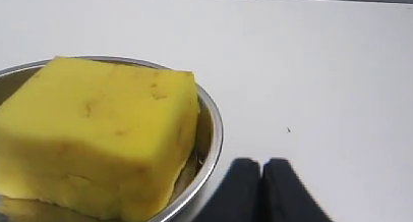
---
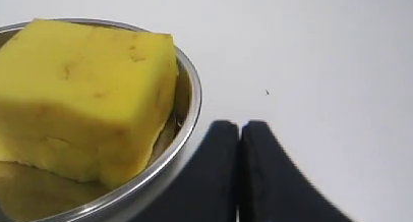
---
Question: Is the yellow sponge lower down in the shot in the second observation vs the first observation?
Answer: no

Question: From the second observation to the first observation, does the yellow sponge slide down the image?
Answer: yes

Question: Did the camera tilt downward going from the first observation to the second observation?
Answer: yes

